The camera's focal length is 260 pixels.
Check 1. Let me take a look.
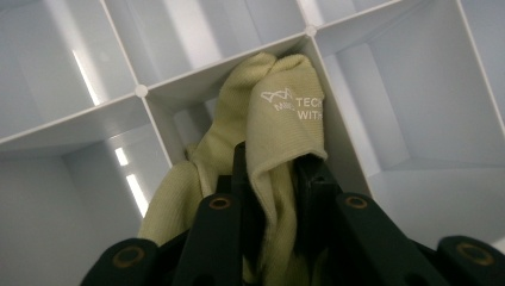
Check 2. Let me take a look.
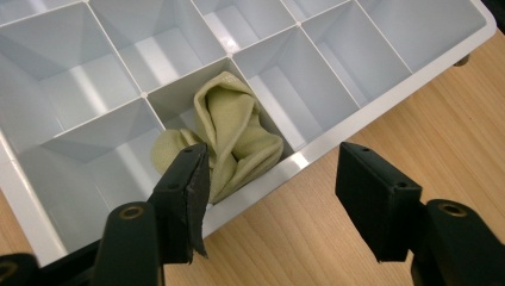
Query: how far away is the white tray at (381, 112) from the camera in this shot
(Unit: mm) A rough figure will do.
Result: 147
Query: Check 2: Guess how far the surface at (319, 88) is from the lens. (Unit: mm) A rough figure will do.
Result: 200
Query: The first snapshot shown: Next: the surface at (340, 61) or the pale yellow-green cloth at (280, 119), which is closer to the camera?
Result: pale yellow-green cloth at (280, 119)
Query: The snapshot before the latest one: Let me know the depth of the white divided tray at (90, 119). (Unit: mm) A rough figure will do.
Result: 84
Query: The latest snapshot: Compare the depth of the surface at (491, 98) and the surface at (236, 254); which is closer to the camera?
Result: surface at (236, 254)
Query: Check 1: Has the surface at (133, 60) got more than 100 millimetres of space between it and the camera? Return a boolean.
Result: False
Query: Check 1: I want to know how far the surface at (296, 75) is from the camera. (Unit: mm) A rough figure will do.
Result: 78
